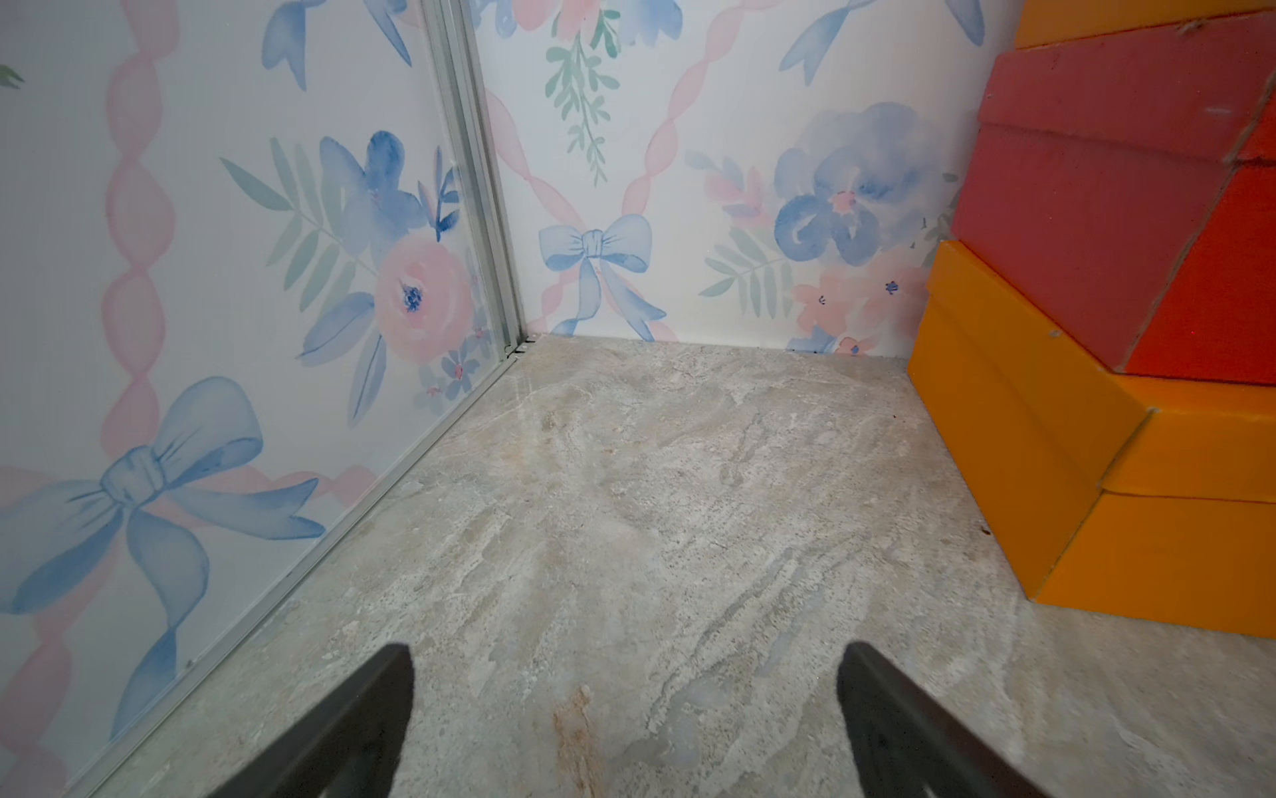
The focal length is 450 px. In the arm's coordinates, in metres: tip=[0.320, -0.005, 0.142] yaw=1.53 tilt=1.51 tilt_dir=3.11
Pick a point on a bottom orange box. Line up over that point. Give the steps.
Bottom orange box: pixel (1118, 472)
Spot straight below the gripper: below the picture
Gap right in the picture ≈ 0.206 m
Gap up in the picture ≈ 0.094 m
Picture right, in the arm's axes = (cos(yaw), sin(yaw)) = (cos(1.53), sin(1.53)) = (0.041, 0.999)
Picture up, in the arm's axes = (-sin(yaw), cos(yaw)) = (-0.999, 0.041)
Move = gap right × picture right + gap up × picture up = 0.206 × (0.041, 0.999) + 0.094 × (-0.999, 0.041) = (-0.085, 0.210) m
Target = tip + move = (0.320, -0.005) + (-0.085, 0.210) = (0.235, 0.205) m
Length of the move = √((-0.085)² + 0.210²) = 0.227 m
Lined up before the move (within 0.02 m)? 0.227 ≥ 0.02, so no
